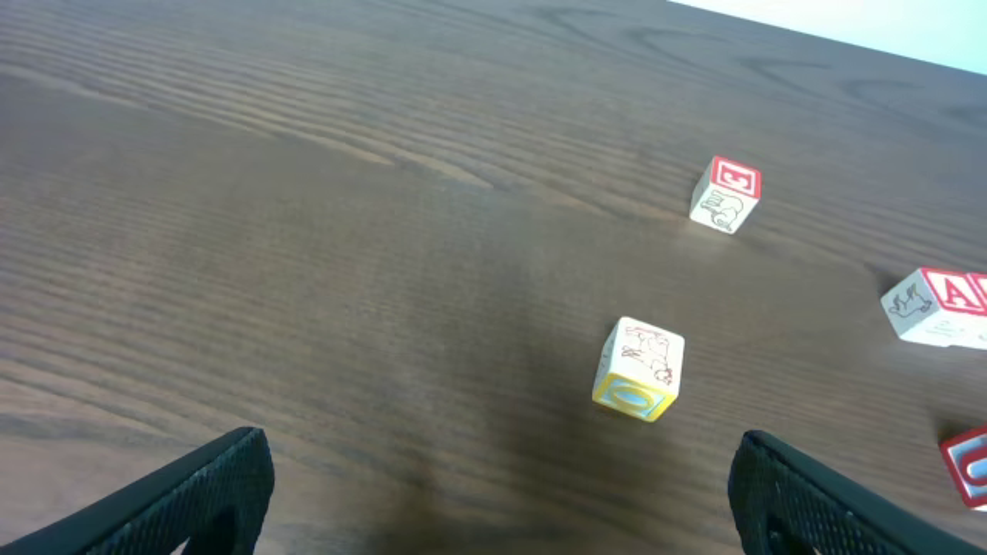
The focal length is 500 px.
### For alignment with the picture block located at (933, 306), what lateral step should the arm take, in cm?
right by 23.3

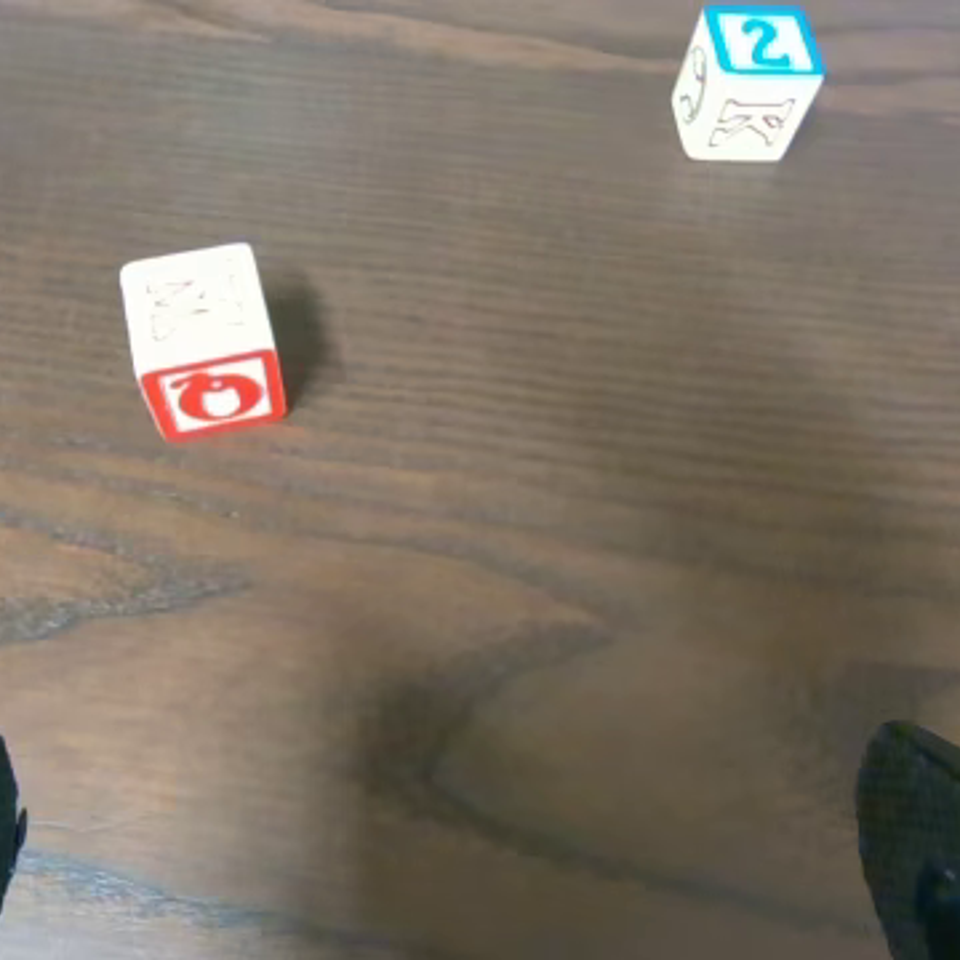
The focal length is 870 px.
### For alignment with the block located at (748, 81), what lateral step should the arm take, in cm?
right by 8.6

